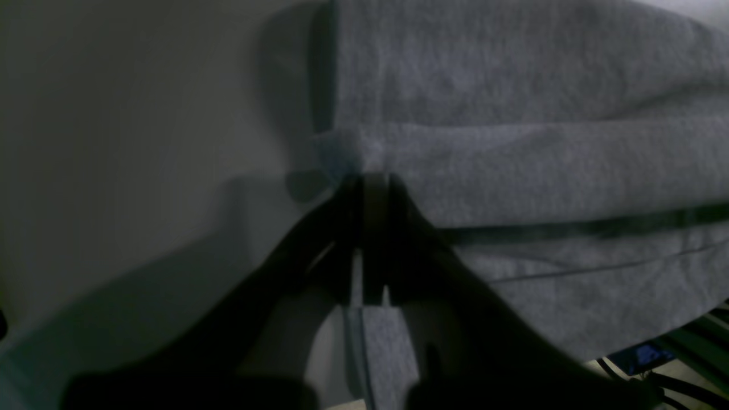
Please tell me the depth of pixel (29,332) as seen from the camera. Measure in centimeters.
13.9
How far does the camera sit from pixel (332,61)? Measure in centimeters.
13.1
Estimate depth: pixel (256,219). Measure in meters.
0.149
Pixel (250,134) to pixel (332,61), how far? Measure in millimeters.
48
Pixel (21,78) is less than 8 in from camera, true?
Yep
